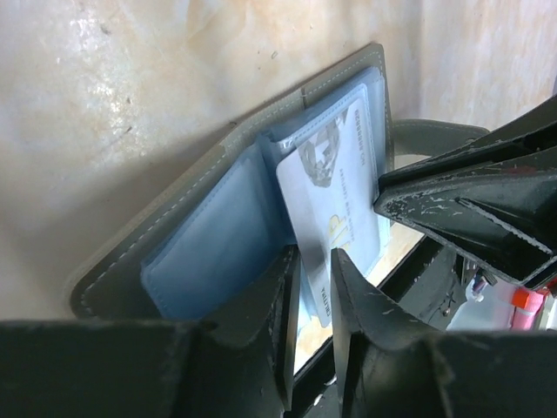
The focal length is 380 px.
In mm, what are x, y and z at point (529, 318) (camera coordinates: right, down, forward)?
(533, 232, 747)

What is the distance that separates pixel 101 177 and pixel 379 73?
0.411ft

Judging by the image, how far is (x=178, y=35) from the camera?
0.104m

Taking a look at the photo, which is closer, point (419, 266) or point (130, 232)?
point (130, 232)

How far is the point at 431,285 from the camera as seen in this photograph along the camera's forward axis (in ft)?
1.024

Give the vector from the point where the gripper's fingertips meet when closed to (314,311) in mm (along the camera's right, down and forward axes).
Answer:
(2, 25, 14)

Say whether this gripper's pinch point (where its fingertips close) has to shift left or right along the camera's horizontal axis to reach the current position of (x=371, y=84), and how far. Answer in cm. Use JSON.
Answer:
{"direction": "right", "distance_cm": 2.6}

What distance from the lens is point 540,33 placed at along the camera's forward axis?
37.7cm

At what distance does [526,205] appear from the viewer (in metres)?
0.154

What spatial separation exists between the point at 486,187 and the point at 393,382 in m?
0.130

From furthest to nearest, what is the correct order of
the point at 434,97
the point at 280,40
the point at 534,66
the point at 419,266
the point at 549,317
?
the point at 549,317, the point at 534,66, the point at 419,266, the point at 434,97, the point at 280,40

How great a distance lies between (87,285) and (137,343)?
0.080 meters

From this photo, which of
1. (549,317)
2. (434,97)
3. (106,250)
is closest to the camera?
(106,250)

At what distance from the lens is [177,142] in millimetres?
112

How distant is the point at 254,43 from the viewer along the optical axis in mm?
121

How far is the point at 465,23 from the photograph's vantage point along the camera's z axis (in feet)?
0.762

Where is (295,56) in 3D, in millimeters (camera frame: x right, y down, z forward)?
(6, -55, 136)

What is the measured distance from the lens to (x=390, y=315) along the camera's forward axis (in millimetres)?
81

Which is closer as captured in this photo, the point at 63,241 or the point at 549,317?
the point at 63,241

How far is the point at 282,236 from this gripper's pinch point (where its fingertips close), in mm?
17

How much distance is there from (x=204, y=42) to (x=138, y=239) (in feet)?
0.195

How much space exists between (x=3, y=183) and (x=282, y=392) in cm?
9.2

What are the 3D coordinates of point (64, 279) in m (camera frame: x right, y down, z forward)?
(-0.054, 0.018, 0.100)

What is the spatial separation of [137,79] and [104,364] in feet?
0.275

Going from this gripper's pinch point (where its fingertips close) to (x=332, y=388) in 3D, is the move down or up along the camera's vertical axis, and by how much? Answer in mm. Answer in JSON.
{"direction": "down", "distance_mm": 92}

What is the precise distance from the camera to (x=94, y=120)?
3.73 inches

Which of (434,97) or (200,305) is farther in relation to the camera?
(434,97)
